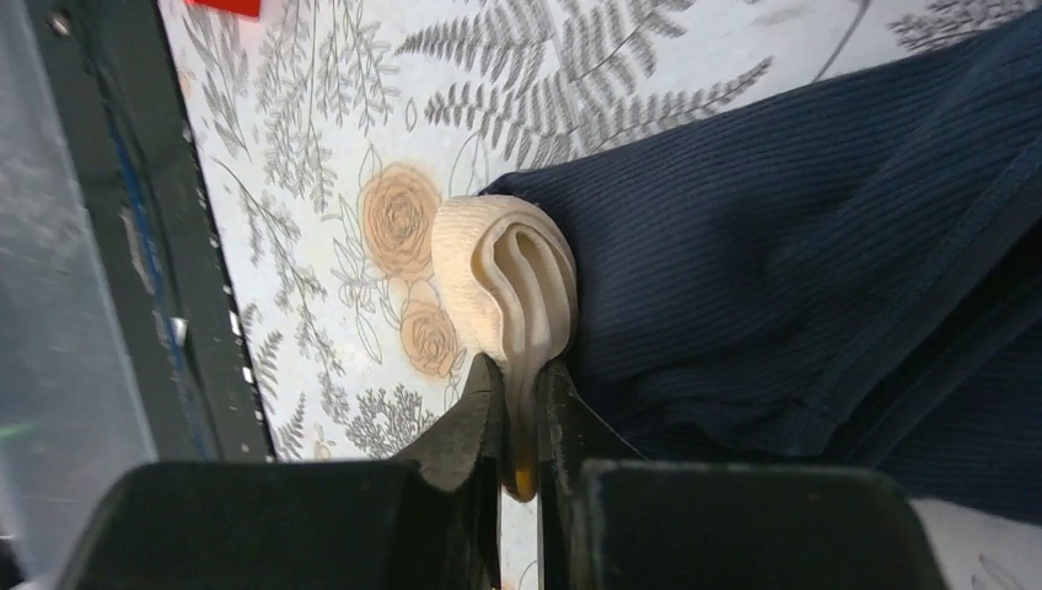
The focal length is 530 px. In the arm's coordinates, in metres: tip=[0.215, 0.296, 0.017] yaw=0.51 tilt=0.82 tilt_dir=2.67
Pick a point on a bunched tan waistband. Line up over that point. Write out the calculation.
Bunched tan waistband: at (503, 277)
Spot straight below the gripper: (551, 350)
Offset right in the image ≈ 0.004 m
Offset up in the image ≈ 0.028 m
Image right, in the arm's axes = (cos(yaw), sin(yaw)) = (cos(0.51), sin(0.51)) = (0.873, 0.488)
Image up, in the arm's axes = (-sin(yaw), cos(yaw)) = (-0.488, 0.873)
Move = offset right × image right + offset up × image up = 0.004 × (0.873, 0.488) + 0.028 × (-0.488, 0.873) = (-0.010, 0.026) m
Target = tip + move = (0.215, 0.296) + (-0.010, 0.026) = (0.205, 0.322) m
Distance to move = √((-0.010)² + 0.026²) = 0.028 m
Lined up before the move (within 0.02 m)? 0.028 ≥ 0.02, so no
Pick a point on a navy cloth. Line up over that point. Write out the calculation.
Navy cloth: at (800, 246)
Spot straight below the gripper: (551, 350)
Offset right in the image ≈ 0.067 m
Offset up in the image ≈ 0.037 m
Image right, in the arm's axes = (cos(yaw), sin(yaw)) = (cos(0.51), sin(0.51)) = (0.873, 0.488)
Image up, in the arm's axes = (-sin(yaw), cos(yaw)) = (-0.488, 0.873)
Move = offset right × image right + offset up × image up = 0.067 × (0.873, 0.488) + 0.037 × (-0.488, 0.873) = (0.040, 0.065) m
Target = tip + move = (0.215, 0.296) + (0.040, 0.065) = (0.255, 0.361) m
Distance to move = √(0.040² + 0.065²) = 0.076 m
Lined up before the move (within 0.02 m)? 0.076 ≥ 0.02, so no
